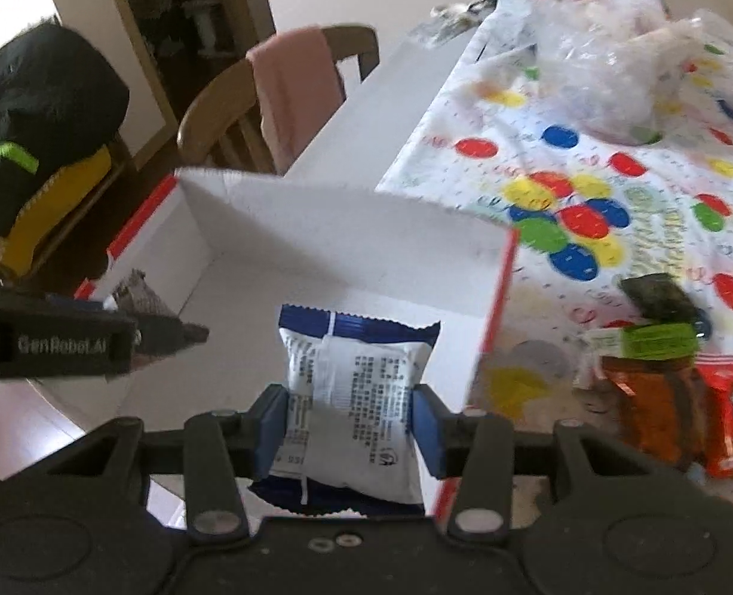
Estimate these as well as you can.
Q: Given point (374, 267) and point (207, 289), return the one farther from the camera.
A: point (207, 289)
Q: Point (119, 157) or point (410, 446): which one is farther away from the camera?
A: point (119, 157)
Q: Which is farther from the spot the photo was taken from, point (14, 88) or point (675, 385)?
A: point (14, 88)
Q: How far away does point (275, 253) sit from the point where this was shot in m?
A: 0.377
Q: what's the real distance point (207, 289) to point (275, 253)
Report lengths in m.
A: 0.078
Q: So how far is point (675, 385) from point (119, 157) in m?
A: 1.974
